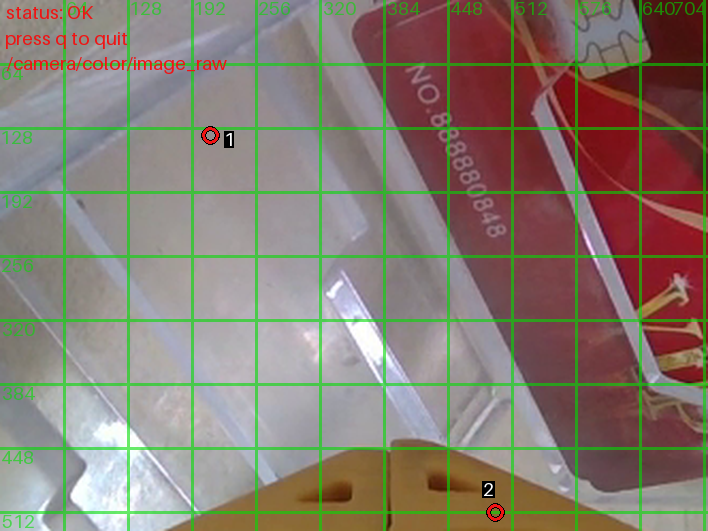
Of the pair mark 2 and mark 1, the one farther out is mark 1.
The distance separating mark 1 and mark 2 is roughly 7.4 centimeters.
